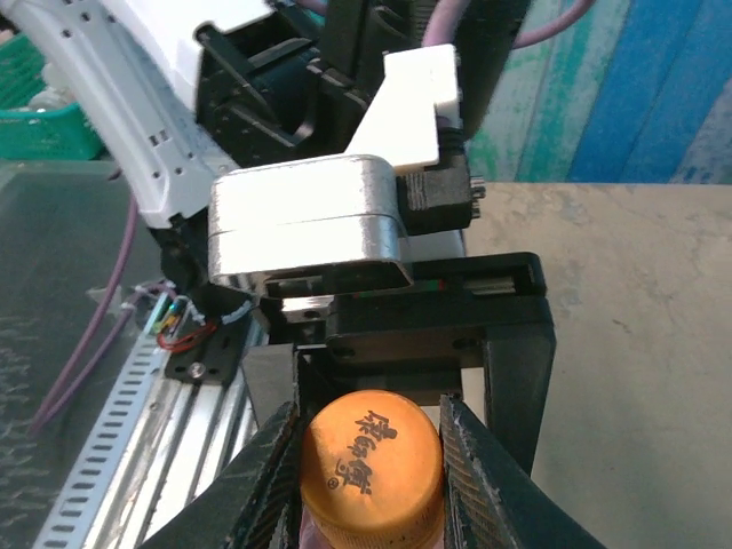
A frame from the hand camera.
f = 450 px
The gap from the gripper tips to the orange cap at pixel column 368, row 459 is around 1.3 cm.
